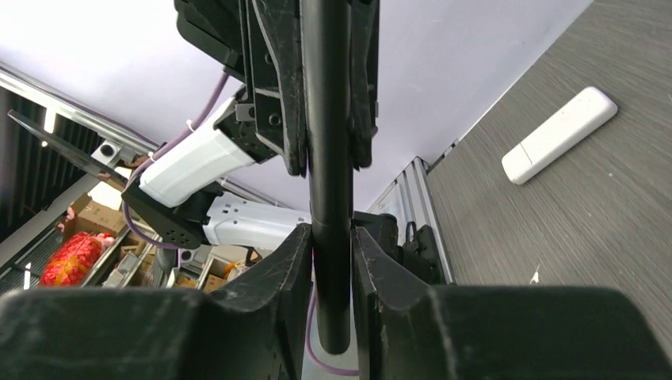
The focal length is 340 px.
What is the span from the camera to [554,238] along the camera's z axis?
1.196 feet

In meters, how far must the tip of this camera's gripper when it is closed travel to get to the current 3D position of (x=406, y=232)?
0.50

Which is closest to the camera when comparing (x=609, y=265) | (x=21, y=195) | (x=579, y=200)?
(x=609, y=265)

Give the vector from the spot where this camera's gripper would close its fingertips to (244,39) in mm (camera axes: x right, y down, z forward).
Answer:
(-48, -100, 37)

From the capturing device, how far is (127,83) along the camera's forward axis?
0.68 m

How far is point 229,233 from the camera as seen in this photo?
447mm

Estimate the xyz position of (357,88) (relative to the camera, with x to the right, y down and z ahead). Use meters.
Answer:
(0.007, -0.036, 0.121)

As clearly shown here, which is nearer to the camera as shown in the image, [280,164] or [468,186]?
[468,186]

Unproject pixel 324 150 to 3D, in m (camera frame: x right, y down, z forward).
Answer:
(-0.004, -0.013, 0.105)

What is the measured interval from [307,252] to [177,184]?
1.110 feet

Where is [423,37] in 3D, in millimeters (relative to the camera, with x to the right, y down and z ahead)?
(151, -272, 603)

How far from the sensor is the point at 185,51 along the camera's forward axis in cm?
63.1

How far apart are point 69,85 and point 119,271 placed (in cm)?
336.4

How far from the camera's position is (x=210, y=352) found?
1.31 inches

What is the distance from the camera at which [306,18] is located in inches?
3.77

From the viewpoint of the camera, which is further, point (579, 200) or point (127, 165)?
point (127, 165)

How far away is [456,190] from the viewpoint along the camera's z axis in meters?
0.56

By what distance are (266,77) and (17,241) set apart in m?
4.44

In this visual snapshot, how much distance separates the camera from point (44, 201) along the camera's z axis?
3479mm

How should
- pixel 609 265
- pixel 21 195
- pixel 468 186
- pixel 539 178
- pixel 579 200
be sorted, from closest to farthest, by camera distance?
1. pixel 609 265
2. pixel 579 200
3. pixel 539 178
4. pixel 468 186
5. pixel 21 195

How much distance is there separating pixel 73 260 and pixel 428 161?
12.147ft

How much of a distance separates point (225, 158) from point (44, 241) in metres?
4.19

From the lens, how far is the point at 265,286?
0.256 feet

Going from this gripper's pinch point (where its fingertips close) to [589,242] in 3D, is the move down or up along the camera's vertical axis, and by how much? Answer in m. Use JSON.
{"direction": "down", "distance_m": 0.033}

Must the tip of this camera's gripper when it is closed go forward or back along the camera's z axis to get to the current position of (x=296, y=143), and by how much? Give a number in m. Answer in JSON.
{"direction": "back", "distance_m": 0.035}

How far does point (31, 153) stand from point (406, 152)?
3753mm

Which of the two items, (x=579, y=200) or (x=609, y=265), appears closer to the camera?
(x=609, y=265)
